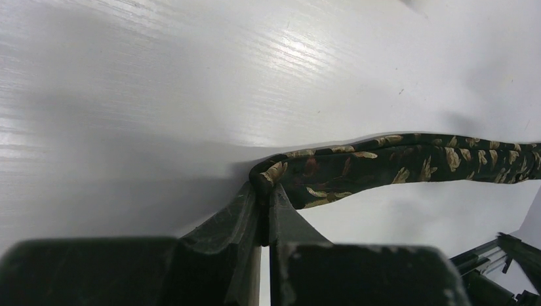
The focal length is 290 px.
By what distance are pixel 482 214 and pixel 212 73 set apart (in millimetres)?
488

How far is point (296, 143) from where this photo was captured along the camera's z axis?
0.16 metres

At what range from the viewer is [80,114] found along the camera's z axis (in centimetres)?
9.9

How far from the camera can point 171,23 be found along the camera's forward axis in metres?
0.10

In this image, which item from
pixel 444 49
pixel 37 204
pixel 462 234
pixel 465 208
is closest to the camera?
pixel 37 204

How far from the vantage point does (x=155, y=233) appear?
129mm

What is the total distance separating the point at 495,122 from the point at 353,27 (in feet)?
0.92

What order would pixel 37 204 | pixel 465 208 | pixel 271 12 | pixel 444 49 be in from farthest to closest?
1. pixel 465 208
2. pixel 444 49
3. pixel 271 12
4. pixel 37 204

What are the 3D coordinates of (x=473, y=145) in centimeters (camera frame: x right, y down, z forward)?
(21.4, -0.8, 29.5)

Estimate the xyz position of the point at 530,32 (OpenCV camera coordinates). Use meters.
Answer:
(0.275, -0.128, 0.295)

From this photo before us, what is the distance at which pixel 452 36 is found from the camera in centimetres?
21.4

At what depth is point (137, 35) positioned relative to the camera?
0.330ft

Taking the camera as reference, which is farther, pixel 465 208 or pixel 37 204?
pixel 465 208

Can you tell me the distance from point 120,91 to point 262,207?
6.9 centimetres

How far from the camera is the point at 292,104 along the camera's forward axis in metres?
0.15

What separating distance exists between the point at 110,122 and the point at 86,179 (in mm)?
24

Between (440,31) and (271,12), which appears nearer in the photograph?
(271,12)

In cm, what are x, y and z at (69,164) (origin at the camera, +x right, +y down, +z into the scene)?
(-7.2, 0.4, 10.2)

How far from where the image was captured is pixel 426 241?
329mm

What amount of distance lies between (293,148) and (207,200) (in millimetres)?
55

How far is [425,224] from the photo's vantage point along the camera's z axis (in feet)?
1.02

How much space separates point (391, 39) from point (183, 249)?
0.605 feet

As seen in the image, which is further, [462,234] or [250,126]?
[462,234]
